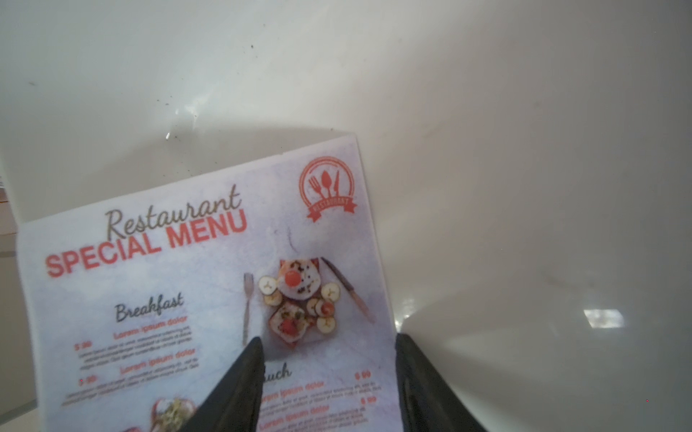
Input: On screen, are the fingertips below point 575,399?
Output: No.
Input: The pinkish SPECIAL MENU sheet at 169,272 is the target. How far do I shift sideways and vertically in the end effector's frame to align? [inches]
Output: It's 2.5 inches to the left and 1.1 inches up in the gripper's frame.
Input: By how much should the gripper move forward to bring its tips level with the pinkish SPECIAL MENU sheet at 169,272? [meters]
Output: Approx. 0.010 meters.
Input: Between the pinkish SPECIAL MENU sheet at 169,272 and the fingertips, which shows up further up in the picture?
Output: In the picture, the pinkish SPECIAL MENU sheet at 169,272 appears further up.
